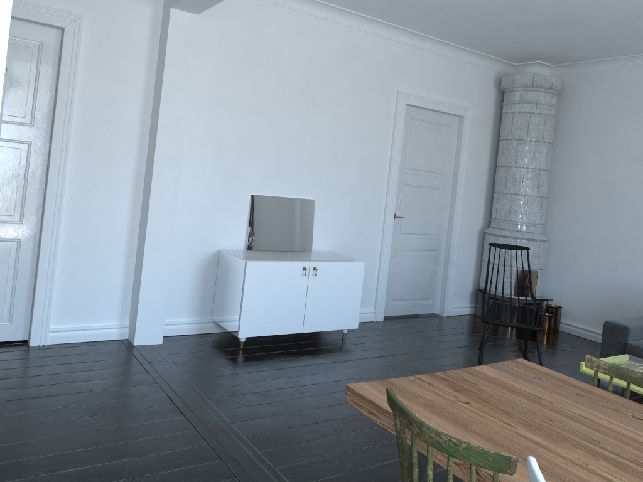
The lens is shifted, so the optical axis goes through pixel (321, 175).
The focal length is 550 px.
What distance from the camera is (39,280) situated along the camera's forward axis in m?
4.05

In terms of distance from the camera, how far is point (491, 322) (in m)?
4.69

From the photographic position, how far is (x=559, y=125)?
21.7ft

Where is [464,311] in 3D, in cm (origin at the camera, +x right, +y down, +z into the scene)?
(173, 164, 665)

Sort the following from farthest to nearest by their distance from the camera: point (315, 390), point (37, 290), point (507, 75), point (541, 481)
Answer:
point (507, 75) → point (37, 290) → point (315, 390) → point (541, 481)

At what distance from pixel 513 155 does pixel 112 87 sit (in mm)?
4408

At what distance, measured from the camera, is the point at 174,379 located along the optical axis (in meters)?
3.70

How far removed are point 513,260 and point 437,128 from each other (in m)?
1.74

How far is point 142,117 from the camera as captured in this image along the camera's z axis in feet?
14.6

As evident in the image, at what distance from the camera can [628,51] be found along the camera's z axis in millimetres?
5750

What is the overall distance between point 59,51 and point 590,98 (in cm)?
550

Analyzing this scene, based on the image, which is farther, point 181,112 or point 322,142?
point 322,142

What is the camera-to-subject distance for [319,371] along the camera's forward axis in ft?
13.7

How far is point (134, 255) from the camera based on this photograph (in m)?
4.45

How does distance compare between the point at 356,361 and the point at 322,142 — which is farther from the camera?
the point at 322,142

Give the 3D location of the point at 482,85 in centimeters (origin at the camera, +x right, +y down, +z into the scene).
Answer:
(194, -108, 665)

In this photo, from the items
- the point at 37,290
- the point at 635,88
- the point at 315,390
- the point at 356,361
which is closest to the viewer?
the point at 315,390

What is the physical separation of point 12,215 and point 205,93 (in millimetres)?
1743

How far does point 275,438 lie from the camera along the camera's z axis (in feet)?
9.97

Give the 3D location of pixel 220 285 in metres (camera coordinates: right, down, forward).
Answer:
(-0.87, 0.95, 4.76)

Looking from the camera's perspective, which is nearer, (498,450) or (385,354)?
(498,450)

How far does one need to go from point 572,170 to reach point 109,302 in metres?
5.15

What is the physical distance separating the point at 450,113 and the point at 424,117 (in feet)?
1.11
